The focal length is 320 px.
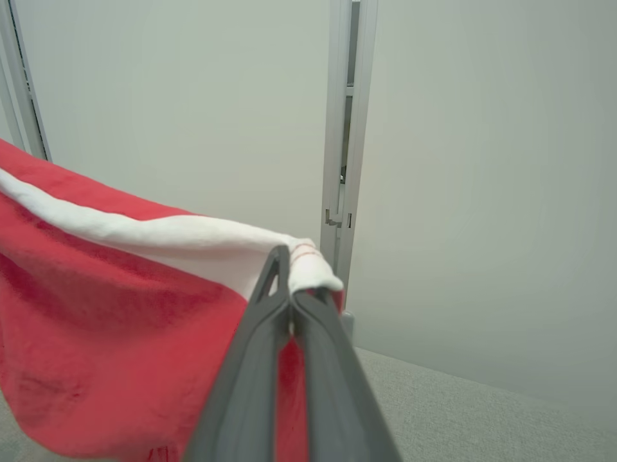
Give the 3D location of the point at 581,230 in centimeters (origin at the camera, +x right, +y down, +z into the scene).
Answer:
(47.4, -0.1, 58.2)

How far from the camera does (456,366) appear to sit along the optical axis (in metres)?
0.756

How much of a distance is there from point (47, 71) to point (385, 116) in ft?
3.336

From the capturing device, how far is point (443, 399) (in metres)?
0.434

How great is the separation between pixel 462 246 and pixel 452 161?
171 millimetres

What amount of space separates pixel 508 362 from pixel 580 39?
2.010 feet

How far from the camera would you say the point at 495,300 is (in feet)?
2.218

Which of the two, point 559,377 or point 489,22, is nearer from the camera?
point 489,22

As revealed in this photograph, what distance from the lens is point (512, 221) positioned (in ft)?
2.019

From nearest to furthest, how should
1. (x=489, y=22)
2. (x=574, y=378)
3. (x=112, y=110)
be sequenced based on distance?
(x=489, y=22) < (x=574, y=378) < (x=112, y=110)

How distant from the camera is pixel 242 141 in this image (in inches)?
29.42

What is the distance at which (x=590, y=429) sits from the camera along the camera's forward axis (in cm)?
41.4

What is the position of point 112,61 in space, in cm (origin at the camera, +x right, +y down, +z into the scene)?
(-52.1, -45.4, 79.3)

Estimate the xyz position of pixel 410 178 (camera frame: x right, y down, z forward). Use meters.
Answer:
(0.202, -0.105, 0.653)

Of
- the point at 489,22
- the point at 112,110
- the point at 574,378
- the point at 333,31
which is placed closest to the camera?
the point at 489,22

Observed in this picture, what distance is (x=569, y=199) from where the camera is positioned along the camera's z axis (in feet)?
1.879

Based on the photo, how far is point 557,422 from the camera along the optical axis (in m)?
0.418

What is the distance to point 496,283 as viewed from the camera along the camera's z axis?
2.183 feet

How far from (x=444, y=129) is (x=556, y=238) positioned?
0.280m

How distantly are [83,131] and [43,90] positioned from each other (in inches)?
8.02

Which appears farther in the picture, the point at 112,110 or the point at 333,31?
the point at 112,110

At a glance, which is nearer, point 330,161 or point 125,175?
point 330,161

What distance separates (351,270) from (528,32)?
0.541 metres
